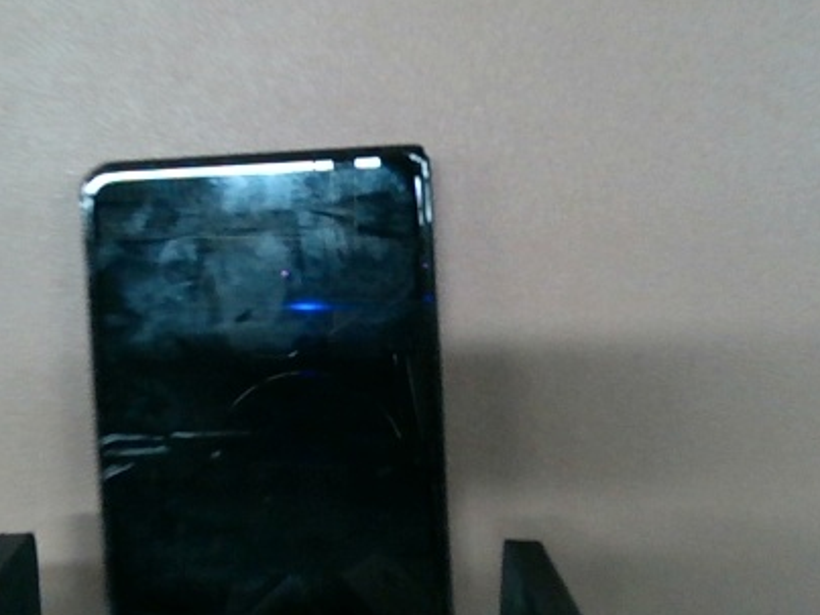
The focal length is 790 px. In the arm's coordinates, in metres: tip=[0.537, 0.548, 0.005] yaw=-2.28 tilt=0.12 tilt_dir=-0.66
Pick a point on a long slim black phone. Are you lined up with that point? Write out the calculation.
Long slim black phone: pixel (267, 365)
Going straight down, the gripper lands at: (276, 558)
Offset right in the picture ≈ -0.001 m
Offset up in the picture ≈ 0.041 m
Picture right, in the arm's axes = (cos(yaw), sin(yaw)) = (cos(-2.28), sin(-2.28)) = (-0.651, -0.759)
Picture up, in the arm's axes = (-sin(yaw), cos(yaw)) = (0.759, -0.651)
Move = offset right · picture right + offset up · picture up = -0.001 · (-0.651, -0.759) + 0.041 · (0.759, -0.651) = (0.032, -0.026) m
New position = tip + move = (0.537, 0.548) + (0.032, -0.026) = (0.569, 0.522) m
Distance to move = √(0.032² + (-0.026)²) = 0.041 m
Lined up (within 0.02 m)? 0.041 ≥ 0.02, so no
